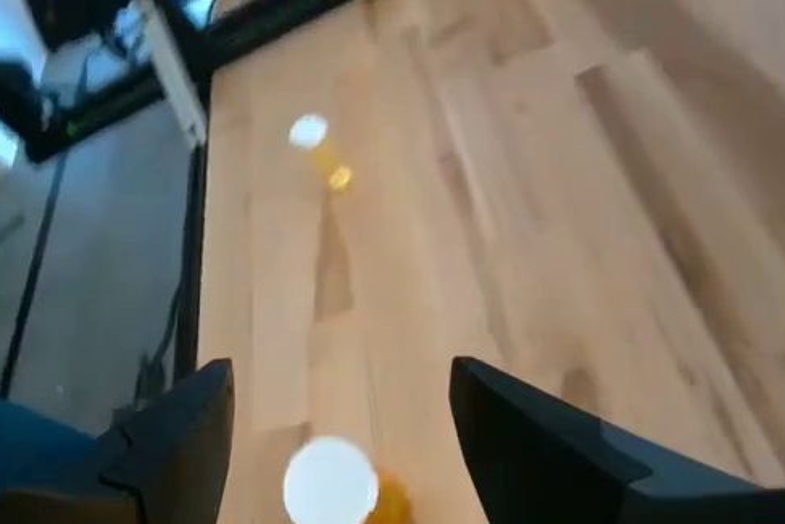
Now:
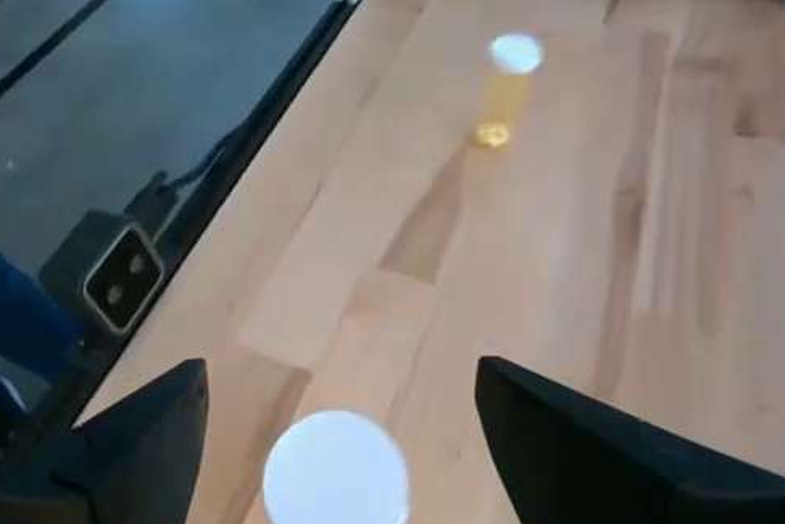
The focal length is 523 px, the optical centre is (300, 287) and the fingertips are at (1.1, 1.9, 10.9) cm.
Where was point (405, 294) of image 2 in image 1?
[339, 330]
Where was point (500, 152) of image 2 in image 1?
[350, 187]
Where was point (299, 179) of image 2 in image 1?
[235, 295]
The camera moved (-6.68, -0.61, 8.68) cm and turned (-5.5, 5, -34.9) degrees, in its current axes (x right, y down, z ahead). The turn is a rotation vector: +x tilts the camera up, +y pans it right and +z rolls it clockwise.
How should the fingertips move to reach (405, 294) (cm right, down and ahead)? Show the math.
Same point in image 1: (339, 330)
Lens distortion: small
Corrected for the turn = (339, 330) rotated by (5.5, -5, 34.9) degrees = (279, 284)
Shift in x = 279 - 405 = -126 px
Pixels from centre = 279 - 300 = -21 px
Depth = (focal length * move right - pixels from centre * move ahead) / shift = (523 * (-6.68) - (-21) * 8.68) / (-126) = (-3493.64 - (-182.28)) / (-126) = -3311.36 / (-126) = 26.3 cm
Right of the camera = (x - centre x) * depth / focal length = (405 - 300) * 26.3 / 523 = 5.3 cm
Down from the camera = (y - centre y) * depth / focal length = (294 - 287) * 26.3 / 523 = 0.4 cm
From the fingertips = (right, down, depth) - fingertips = (5.3, 0.4, 26.3) - (1.1, 1.9, 10.9) = (4.2, -1.5, 15.4) cm
Between the fingers? no
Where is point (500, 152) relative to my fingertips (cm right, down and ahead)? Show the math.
Same point in image 1: (350, 187)
Lens distortion: small
Corrected for the turn = (350, 187) rotated by (5.5, -5, 34.9) degrees = (371, 172)
Shift in x = 371 - 500 = -129 px
Pixels from centre = 371 - 300 = 71 px
Depth = (focal length * move right - pixels from centre * move ahead) / shift = (523 * (-6.68) - 71 * 8.68) / (-129) = (-3493.64 - 616.28) / (-129) = -4109.92 / (-129) = 31.9 cm
Right of the camera = (x - centre x) * depth / focal length = (500 - 300) * 31.9 / 523 = 12.2 cm
Down from the camera = (y - centre y) * depth / focal length = (152 - 287) * 31.9 / 523 = -8.2 cm
From the fingertips = (right, down, depth) - fingertips = (12.2, -8.2, 31.9) - (1.1, 1.9, 10.9) = (11.1, -10.1, 21.0) cm
Between the fingers? no
